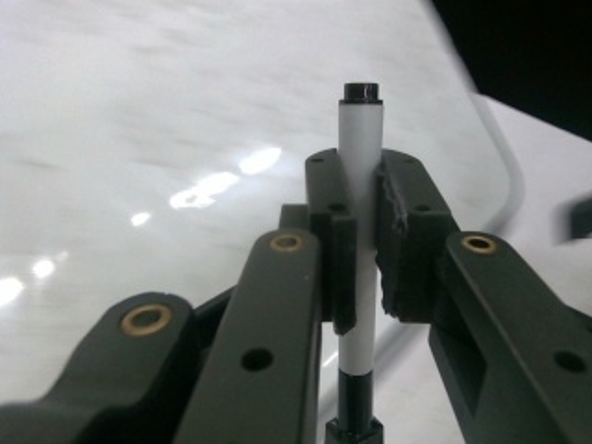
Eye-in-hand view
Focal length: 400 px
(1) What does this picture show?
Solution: A dark robotic gripper is holding a white marker with black ends above a pale, shiny surface.
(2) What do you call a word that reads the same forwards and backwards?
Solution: A palindrome
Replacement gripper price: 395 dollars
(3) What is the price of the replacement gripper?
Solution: 395 dollars
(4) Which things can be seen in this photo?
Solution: A gripper, a marker and a pale surface
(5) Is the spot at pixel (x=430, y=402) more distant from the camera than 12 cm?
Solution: Yes
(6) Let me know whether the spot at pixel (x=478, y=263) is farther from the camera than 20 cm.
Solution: No
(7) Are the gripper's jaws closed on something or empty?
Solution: They are closed on an object.
